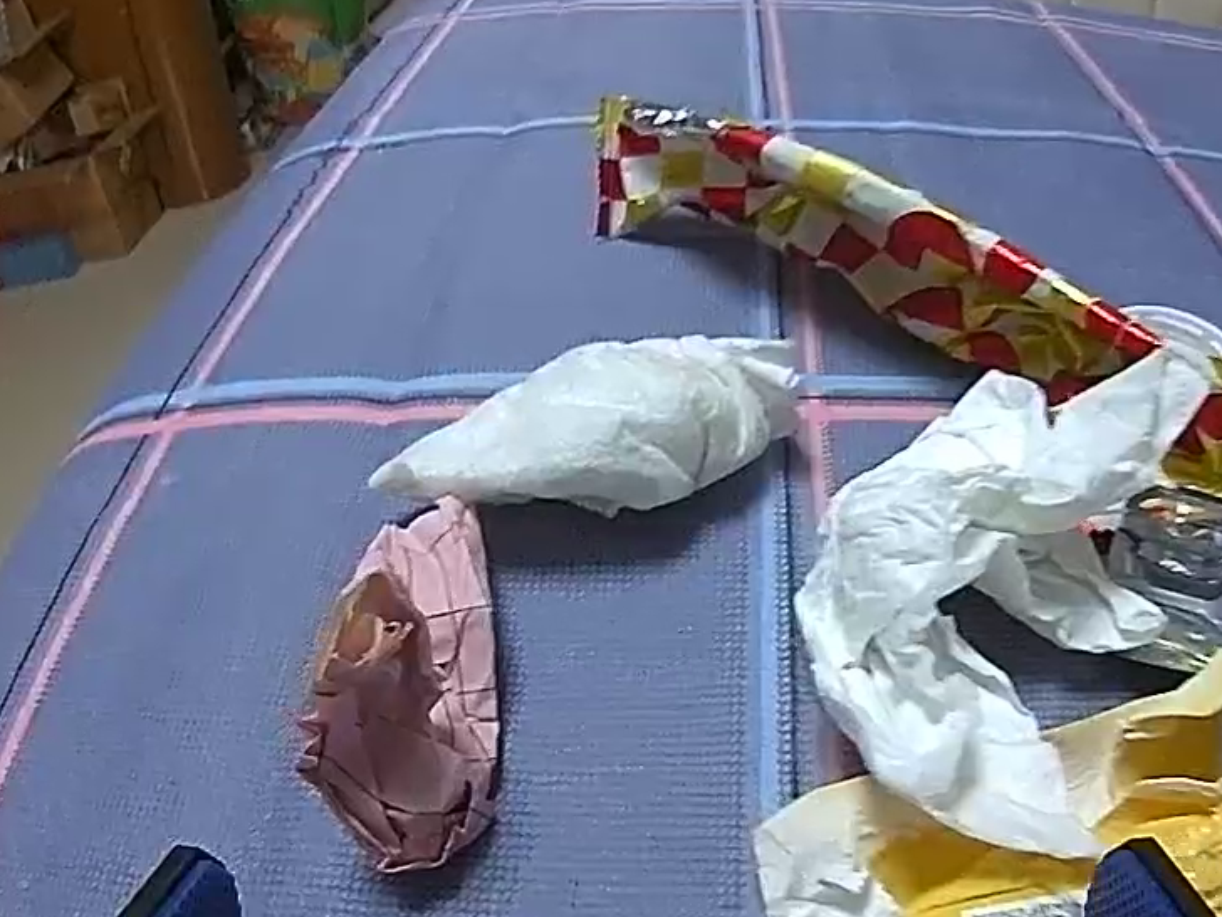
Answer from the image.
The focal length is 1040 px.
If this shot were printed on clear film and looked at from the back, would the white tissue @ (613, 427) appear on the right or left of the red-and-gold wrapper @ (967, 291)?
right
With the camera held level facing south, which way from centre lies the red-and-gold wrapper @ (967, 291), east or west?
west
